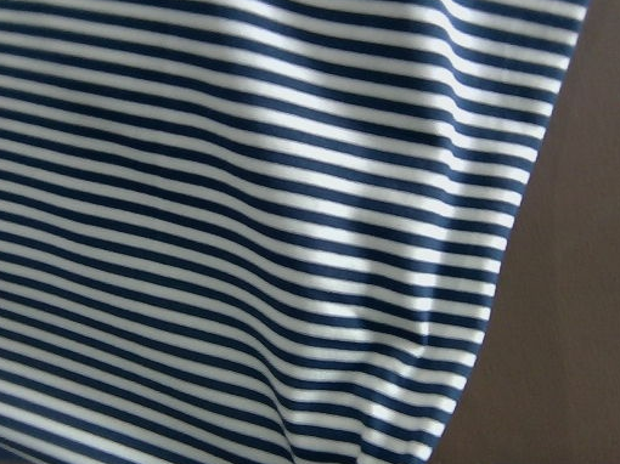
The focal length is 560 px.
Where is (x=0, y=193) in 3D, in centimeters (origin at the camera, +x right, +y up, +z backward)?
(-11.0, 1.4, -19.8)

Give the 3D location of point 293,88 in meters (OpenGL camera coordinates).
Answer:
(-0.005, 0.046, -0.181)

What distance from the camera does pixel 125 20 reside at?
18.6cm

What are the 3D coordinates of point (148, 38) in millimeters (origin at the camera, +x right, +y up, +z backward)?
(-53, 64, -186)

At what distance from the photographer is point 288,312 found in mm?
181

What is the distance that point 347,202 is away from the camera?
18.0 centimetres

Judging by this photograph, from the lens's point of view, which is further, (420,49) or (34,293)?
(34,293)

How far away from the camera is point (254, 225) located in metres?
0.184

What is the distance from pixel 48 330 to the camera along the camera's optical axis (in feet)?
0.658

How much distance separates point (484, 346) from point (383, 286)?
42mm

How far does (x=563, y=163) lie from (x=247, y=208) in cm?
10.5

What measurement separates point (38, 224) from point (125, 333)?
50 mm

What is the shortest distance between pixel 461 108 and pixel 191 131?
3.47 inches

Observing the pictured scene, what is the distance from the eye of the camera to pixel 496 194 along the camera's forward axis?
185mm

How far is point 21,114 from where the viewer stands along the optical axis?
0.193 meters

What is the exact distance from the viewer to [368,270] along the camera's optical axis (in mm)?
182

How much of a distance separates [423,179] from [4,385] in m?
0.166

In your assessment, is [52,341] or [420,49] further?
[52,341]

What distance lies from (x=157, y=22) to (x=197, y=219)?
0.216ft

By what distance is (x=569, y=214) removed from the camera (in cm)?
18.8
